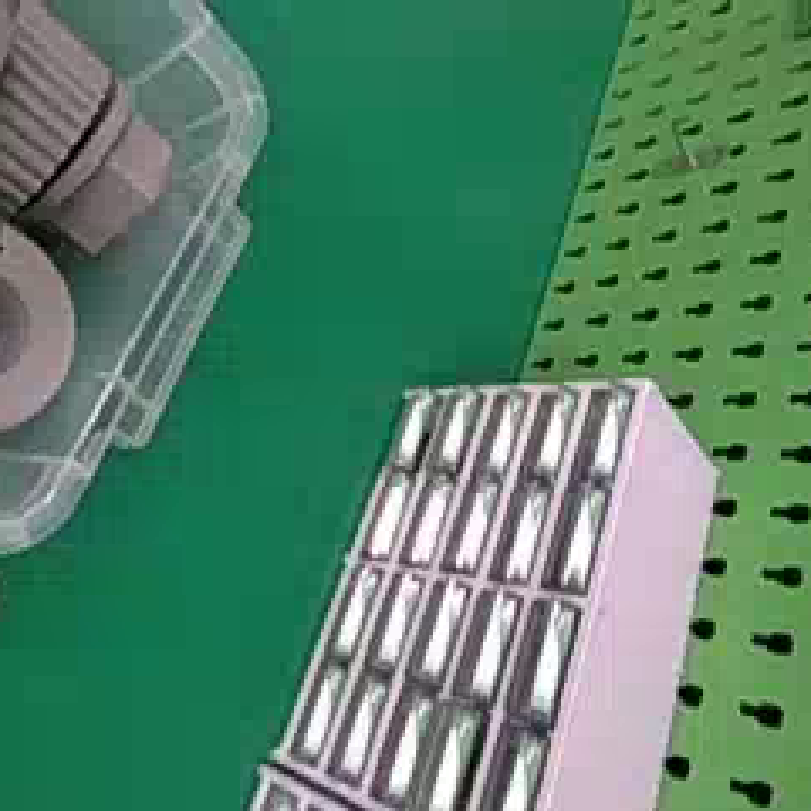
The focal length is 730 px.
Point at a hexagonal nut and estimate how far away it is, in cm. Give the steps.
Pixel: (119, 194)
Edges: (78, 244), (161, 138)
Apparent span = sqrt((161 - 78)^2 + (244 - 138)^2) = 135 px
Actual span ≈ 7.5 cm
Distance = focal length * actual span / apparent span = 730 * 7.5 / 135 = 40.6 cm
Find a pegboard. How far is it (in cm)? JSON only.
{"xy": [758, 278], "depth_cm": 65.7}
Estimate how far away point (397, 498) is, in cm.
60.3
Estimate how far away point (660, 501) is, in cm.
51.7
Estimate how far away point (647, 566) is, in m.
0.502
